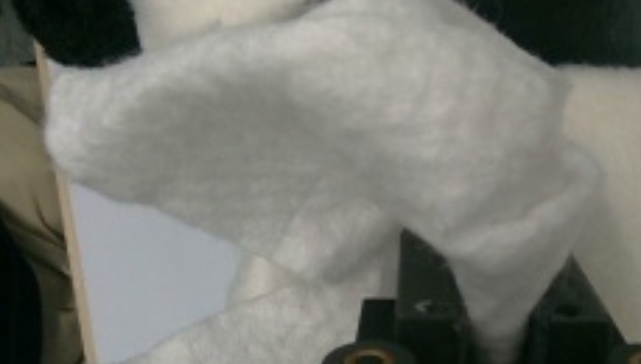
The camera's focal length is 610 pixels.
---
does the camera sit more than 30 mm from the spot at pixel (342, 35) yes
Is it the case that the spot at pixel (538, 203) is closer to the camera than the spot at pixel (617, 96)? yes
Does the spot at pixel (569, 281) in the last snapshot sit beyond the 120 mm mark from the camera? no
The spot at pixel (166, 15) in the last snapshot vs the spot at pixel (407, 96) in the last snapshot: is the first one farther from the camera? yes
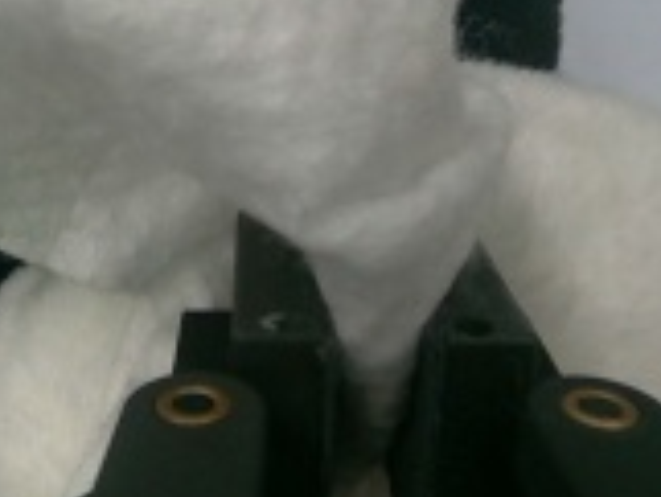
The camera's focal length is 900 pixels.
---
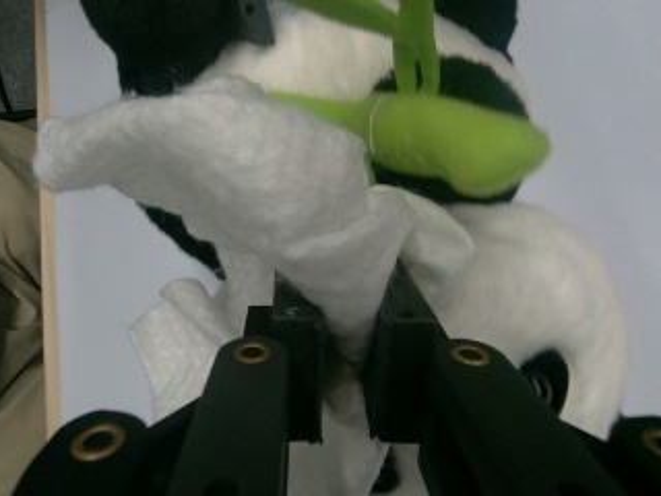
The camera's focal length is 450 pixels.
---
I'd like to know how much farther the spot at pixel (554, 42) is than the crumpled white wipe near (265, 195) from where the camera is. 223 mm, approximately.
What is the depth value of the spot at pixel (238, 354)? The camera is 70 mm from the spot at pixel (238, 354).
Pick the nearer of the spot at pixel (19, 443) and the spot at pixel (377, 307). That's the spot at pixel (377, 307).
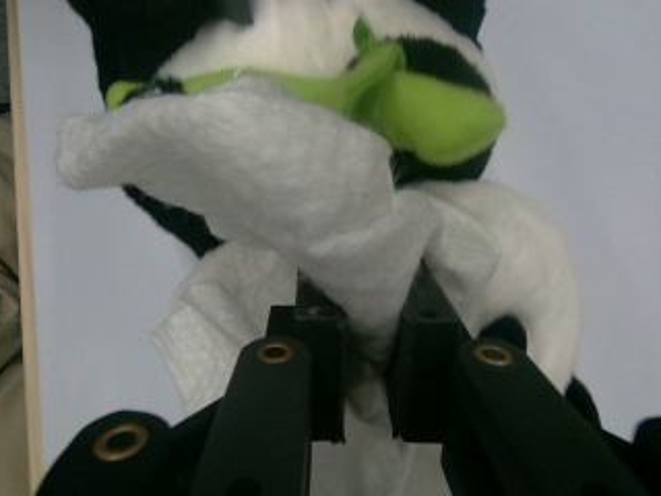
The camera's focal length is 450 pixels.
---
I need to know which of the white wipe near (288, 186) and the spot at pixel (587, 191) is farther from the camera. It would be the spot at pixel (587, 191).
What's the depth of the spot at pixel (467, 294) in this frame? Its depth is about 96 mm.
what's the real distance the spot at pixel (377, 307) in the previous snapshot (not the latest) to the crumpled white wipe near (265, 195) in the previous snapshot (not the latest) My estimate is 30 mm.
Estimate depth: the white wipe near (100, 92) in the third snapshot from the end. Close to 73 mm.
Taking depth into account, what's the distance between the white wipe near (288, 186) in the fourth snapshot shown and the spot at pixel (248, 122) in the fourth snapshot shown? They're about 11 mm apart.
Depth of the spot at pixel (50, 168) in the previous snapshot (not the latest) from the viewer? Looks like 76 mm.
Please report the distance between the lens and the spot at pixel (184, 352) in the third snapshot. Close to 116 mm.
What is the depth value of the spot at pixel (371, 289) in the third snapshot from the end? It's about 78 mm away.
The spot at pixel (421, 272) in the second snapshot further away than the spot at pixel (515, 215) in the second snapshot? no
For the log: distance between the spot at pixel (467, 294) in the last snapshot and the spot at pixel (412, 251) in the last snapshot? Roughly 23 mm in a straight line.
